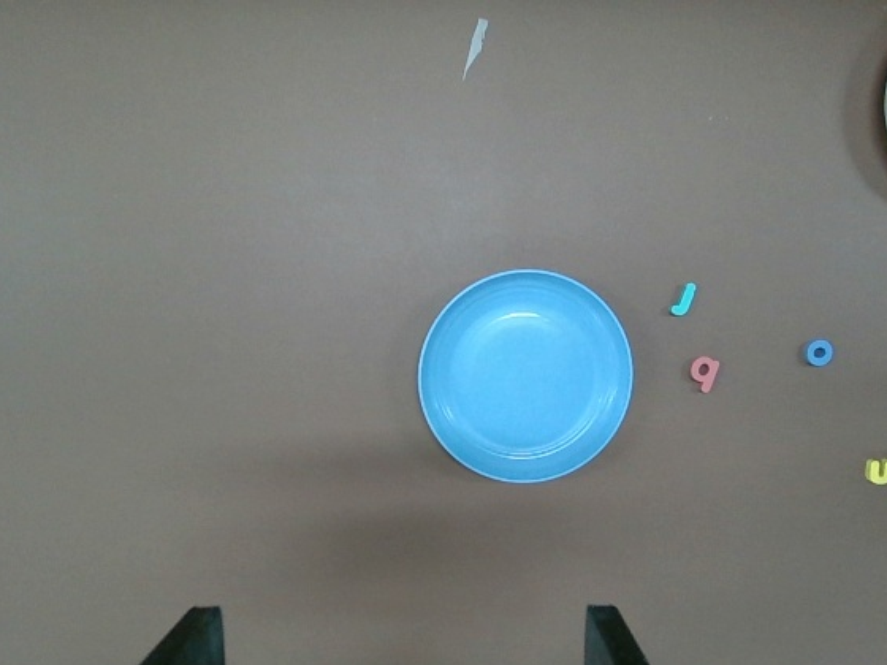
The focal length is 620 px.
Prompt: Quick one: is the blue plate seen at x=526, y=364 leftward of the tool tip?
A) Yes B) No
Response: B

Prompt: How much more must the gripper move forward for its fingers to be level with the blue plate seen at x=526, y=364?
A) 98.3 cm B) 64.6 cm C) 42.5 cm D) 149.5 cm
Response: C

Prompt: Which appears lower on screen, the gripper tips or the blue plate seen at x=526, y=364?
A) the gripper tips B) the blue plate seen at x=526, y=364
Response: A

